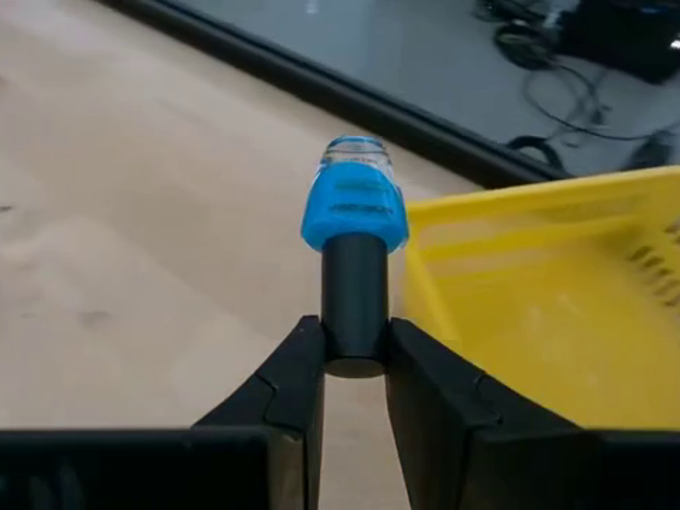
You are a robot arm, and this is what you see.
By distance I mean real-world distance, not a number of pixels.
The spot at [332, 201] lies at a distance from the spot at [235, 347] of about 121 millimetres.
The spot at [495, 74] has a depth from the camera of 1908 millimetres.
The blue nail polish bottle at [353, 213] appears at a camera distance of 110 millimetres.
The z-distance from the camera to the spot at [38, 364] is 194 millimetres.
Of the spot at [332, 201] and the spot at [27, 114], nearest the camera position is the spot at [332, 201].
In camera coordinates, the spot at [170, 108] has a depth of 303 millimetres.
